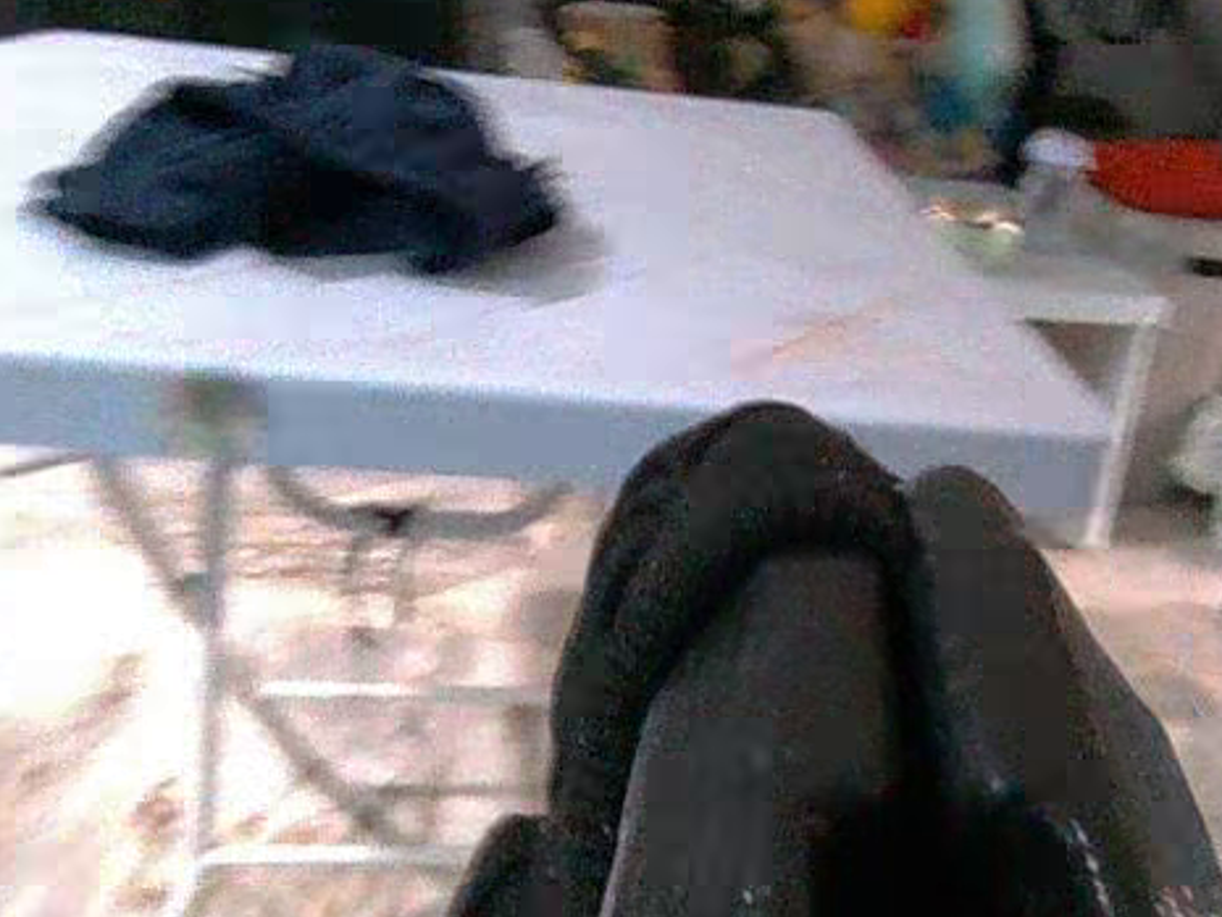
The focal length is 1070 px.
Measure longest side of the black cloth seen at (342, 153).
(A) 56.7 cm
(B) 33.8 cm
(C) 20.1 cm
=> C
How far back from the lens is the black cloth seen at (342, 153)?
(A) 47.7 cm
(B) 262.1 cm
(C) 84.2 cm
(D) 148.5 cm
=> A
